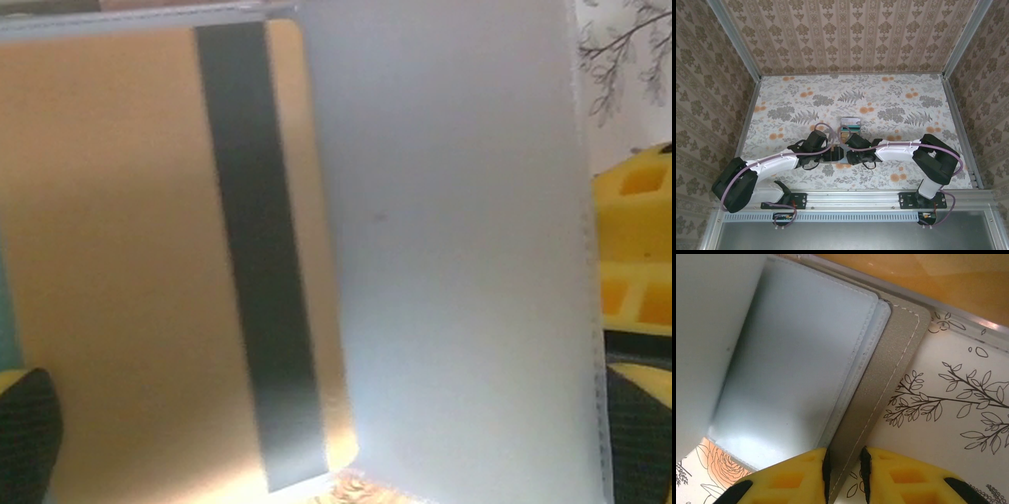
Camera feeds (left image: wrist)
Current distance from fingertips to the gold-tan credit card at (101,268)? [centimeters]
4.0 cm
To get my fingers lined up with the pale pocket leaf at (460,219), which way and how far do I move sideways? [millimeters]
right 22 mm
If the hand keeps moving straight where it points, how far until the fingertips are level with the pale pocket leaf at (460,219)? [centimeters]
1.2 cm
